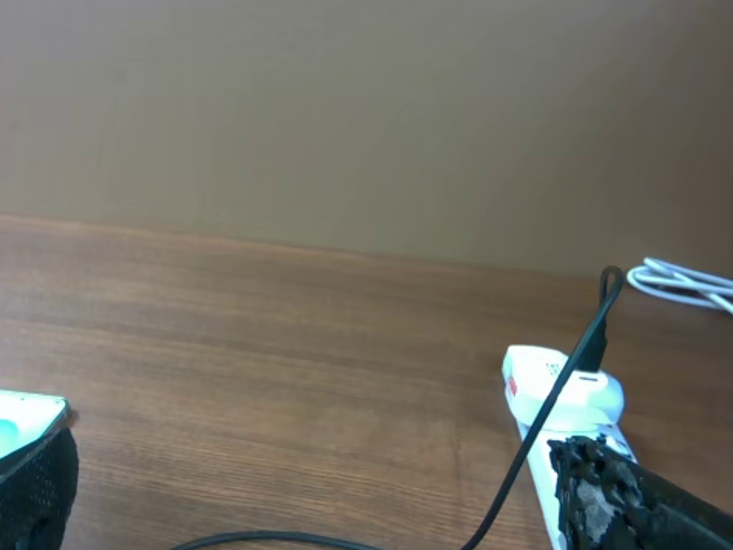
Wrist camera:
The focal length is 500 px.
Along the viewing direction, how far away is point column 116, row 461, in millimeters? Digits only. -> 303
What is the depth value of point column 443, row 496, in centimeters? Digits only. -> 31.5
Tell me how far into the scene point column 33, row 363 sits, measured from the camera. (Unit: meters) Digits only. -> 0.373
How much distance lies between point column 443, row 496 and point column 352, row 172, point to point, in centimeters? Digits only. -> 38.5
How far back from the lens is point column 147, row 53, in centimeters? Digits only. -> 53.9
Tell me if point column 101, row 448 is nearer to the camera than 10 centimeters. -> No
